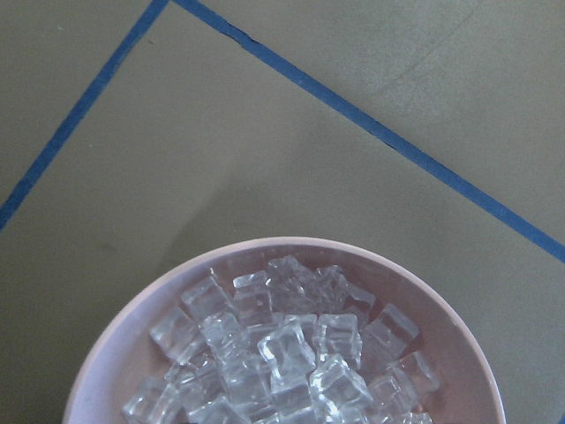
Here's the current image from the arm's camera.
Query: How far does the camera sit from point (399, 249)?
Result: approx. 28.8cm
Query: How much distance separates the camera from point (493, 101)?
Result: approx. 29.5cm
Query: distance from camera to point (364, 105)?
Result: approx. 29.1cm
Query: So how far away from us is point (520, 259) in this picture?
Result: approx. 29.1cm
Query: Find the distance between point (421, 161) and the camera.
Result: approx. 29.1cm
Query: Point (481, 398) to point (388, 217), how far?
Result: approx. 12.8cm
Query: I'd like the distance from the camera to point (388, 217).
Result: approx. 28.9cm
